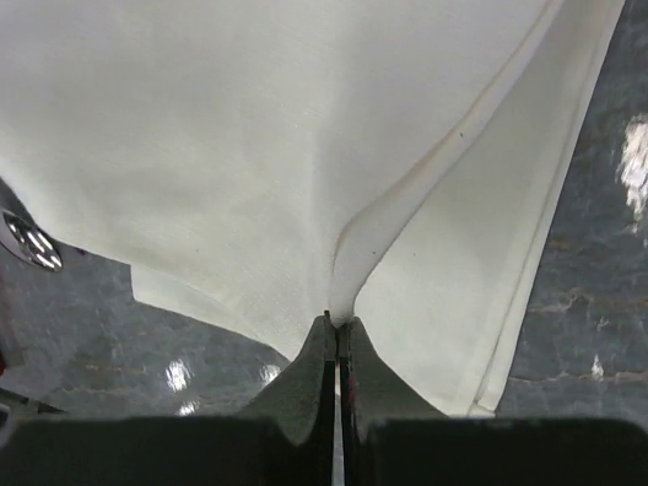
Which is the closer of the two, pixel (12, 322) or pixel (312, 363)?
Answer:
pixel (312, 363)
Give the depth of pixel (437, 192) relative to the camera. In millimeters, please.
Answer:
around 217 mm
How much extra distance from the camera does pixel (39, 291) have compared with pixel (123, 266) (millimeters)?
Answer:
around 60 mm
